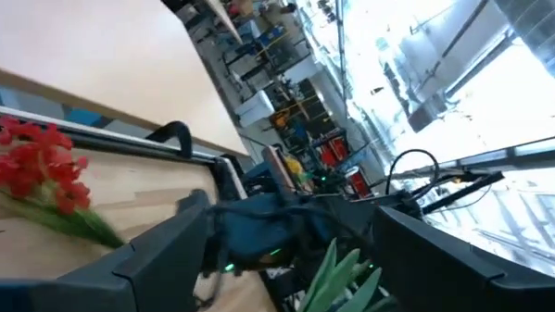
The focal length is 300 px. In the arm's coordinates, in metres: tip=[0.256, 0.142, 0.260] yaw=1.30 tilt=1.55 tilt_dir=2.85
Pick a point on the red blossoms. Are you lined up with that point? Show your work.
Red blossoms: at (31, 167)
Where the gripper would land if lowered straight down: below the image
Gap right in the image ≈ -0.095 m
Gap up in the image ≈ 0.200 m
Image right, in the arm's axes = (cos(yaw), sin(yaw)) = (cos(1.30), sin(1.30)) = (0.267, 0.964)
Image up, in the arm's axes = (-sin(yaw), cos(yaw)) = (-0.964, 0.267)
Move = gap right × image right + gap up × image up = -0.095 × (0.267, 0.964) + 0.200 × (-0.964, 0.267) = (-0.218, -0.038) m
Goal = tip + move = (0.256, 0.142) + (-0.218, -0.038) = (0.038, 0.104) m
Distance to move = √((-0.218)² + (-0.038)²) = 0.221 m
Lined up (within 0.02 m)? 0.221 ≥ 0.02, so no
